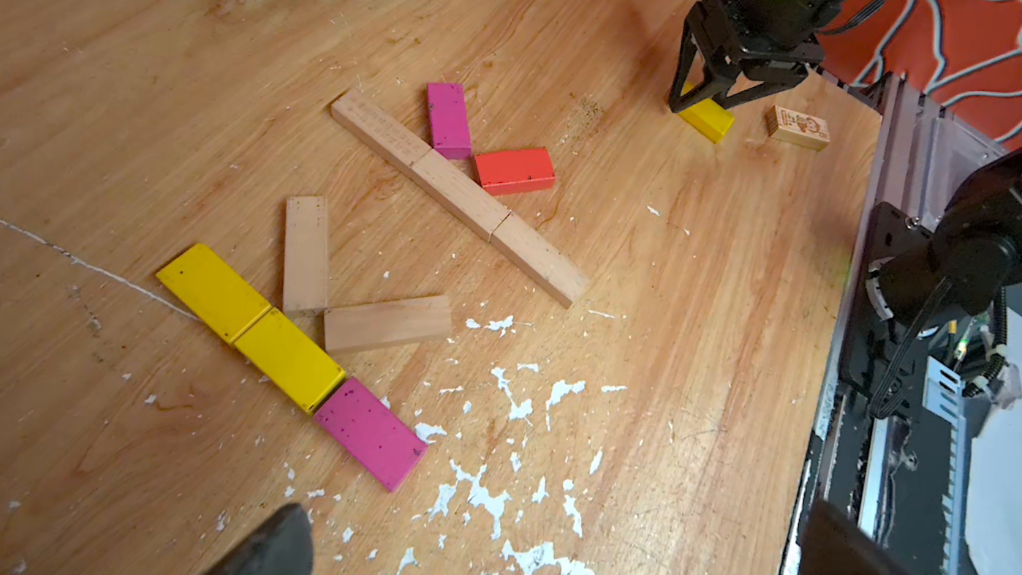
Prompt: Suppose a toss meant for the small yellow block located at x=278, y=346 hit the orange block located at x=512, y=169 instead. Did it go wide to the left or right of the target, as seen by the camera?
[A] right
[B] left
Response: [A] right

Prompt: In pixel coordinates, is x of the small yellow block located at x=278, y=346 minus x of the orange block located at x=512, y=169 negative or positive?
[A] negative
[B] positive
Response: [A] negative

